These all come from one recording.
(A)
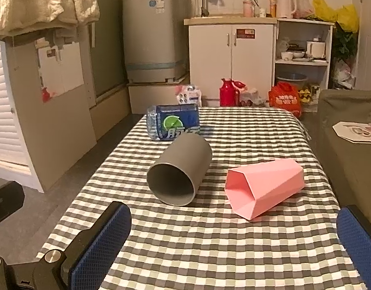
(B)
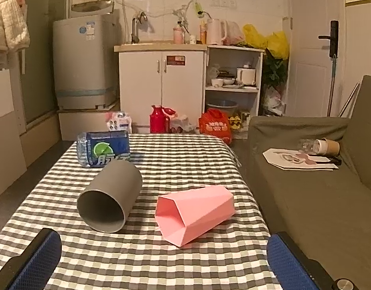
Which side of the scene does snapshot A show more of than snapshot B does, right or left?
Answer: left
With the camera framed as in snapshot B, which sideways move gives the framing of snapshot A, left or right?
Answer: left
